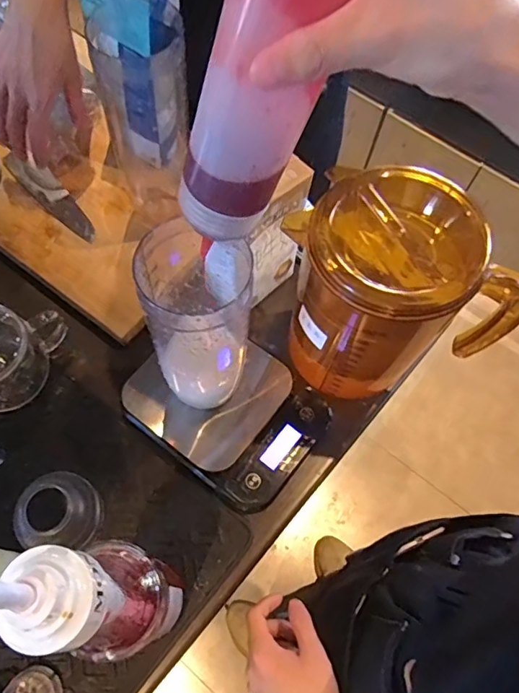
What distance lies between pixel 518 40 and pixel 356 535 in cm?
123.9

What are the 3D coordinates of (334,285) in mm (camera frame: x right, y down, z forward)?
(58, -46, 410)

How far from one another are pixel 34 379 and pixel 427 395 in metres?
1.20

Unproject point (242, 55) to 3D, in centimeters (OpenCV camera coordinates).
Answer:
(-0.9, -13.3, 25.0)

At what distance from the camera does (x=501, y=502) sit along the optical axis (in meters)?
1.36

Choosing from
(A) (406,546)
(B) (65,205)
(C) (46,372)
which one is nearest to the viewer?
(A) (406,546)

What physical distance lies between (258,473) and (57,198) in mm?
424

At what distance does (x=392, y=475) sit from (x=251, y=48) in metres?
1.29

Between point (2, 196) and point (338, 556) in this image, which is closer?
point (2, 196)

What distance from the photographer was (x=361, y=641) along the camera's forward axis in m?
0.43

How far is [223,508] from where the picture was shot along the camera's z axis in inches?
20.19

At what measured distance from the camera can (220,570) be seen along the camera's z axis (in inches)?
19.33

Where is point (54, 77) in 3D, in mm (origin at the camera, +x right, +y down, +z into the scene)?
(-222, -285, 559)

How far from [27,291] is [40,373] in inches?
4.82

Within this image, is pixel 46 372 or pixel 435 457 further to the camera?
pixel 435 457

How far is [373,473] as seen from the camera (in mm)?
1384

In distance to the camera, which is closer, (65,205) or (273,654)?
(273,654)

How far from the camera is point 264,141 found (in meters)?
0.28

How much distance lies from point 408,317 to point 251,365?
0.21 meters

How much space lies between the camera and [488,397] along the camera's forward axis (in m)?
1.49

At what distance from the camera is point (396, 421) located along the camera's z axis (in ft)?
4.79

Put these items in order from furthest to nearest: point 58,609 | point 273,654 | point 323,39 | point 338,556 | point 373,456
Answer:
point 373,456 → point 338,556 → point 273,654 → point 323,39 → point 58,609

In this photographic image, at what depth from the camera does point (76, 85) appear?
59.3 centimetres
